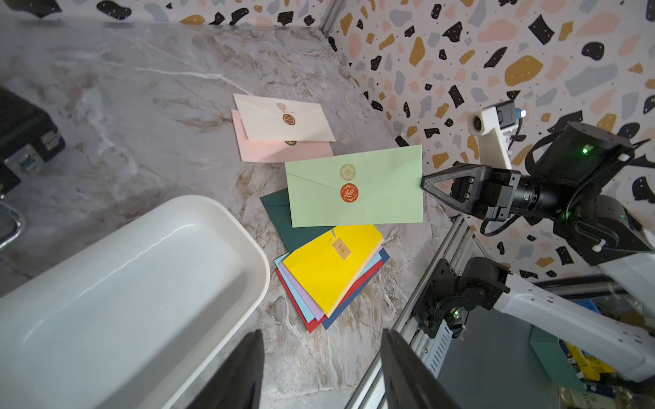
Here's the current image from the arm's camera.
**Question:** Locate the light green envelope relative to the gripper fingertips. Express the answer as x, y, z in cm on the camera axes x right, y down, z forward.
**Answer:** (9.0, -9.7, 23.5)

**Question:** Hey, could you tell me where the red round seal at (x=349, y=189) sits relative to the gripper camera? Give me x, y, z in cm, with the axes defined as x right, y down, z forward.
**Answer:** (3.8, -3.2, 33.8)

